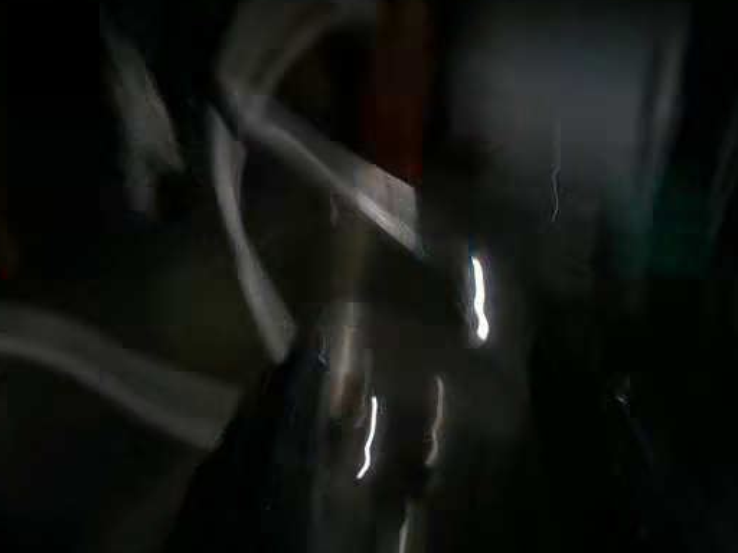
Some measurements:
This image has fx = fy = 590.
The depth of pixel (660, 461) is 68 millimetres.
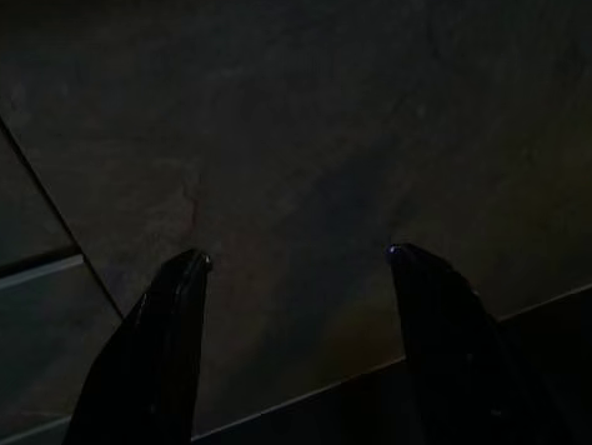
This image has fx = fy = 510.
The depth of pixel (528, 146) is 378 millimetres.
